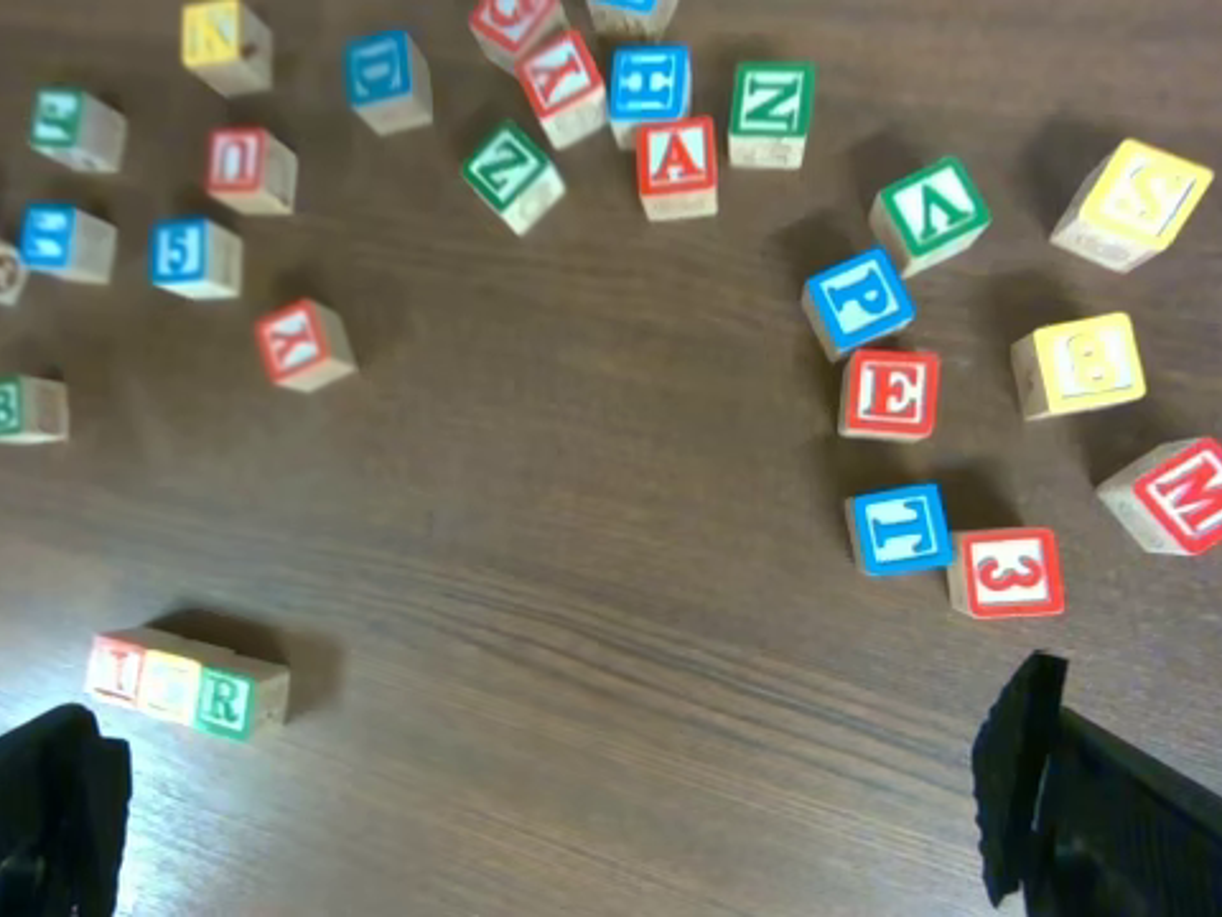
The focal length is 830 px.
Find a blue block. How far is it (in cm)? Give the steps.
Position in the image: (647, 82)
Edge pixels: (609, 87), (688, 87)
Size in pixels = 688 − 609 = 79 px
Physical size ≈ 3.2 cm
Depth = focal length × physical size ÷ size in pixels = 830 × 3.2 ÷ 79 = 33.6 cm
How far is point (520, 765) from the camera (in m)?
0.365
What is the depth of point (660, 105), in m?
0.332
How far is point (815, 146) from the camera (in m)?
0.344
